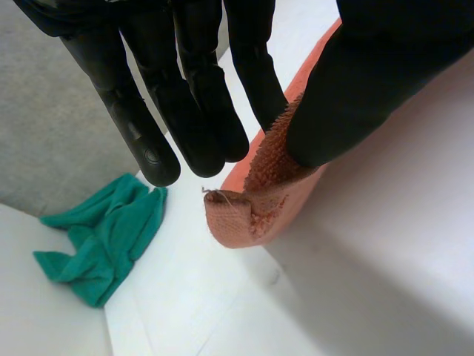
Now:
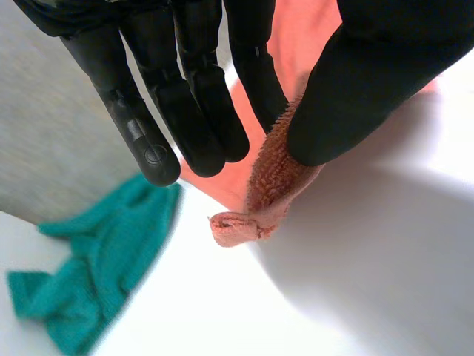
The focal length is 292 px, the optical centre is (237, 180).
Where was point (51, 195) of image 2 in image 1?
[50, 193]
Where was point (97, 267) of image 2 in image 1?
[109, 244]
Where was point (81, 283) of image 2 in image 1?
[100, 255]
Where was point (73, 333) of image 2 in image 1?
[94, 289]
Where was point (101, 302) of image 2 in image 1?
[115, 267]
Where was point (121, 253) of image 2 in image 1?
[127, 234]
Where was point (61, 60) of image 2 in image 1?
[64, 86]
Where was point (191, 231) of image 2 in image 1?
[179, 217]
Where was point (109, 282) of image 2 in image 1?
[121, 253]
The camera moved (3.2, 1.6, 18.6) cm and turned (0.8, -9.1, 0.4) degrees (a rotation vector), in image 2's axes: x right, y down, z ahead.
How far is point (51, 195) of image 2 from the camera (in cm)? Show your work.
Same point in image 1: (50, 193)
Lens distortion: small
Corrected for the turn = (50, 193) rotated by (-0.8, 9.1, -0.4) degrees = (110, 197)
Parallax in x = 110 − 51 = 59 px
Pixels from centre = 110 − 237 = -127 px
Depth = (focal length × move right − pixels from centre × move ahead) ÷ parallax = (292 × 3.2 − (-127) × 18.6) ÷ 59 = (934.4 − (-2362.2)) ÷ 59 = 3296.6 ÷ 59 = 55.9 cm
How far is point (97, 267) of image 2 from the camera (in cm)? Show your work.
Same point in image 1: (109, 244)
Lens distortion: small
Corrected for the turn = (109, 244) rotated by (-0.8, 9.1, -0.4) degrees = (161, 245)
Parallax in x = 161 − 97 = 64 px
Pixels from centre = 161 − 237 = -76 px
Depth = (focal length × move right − pixels from centre × move ahead) ÷ parallax = (292 × 3.2 − (-76) × 18.6) ÷ 64 = (934.4 − (-1413.6)) ÷ 64 = 2348 ÷ 64 = 36.7 cm
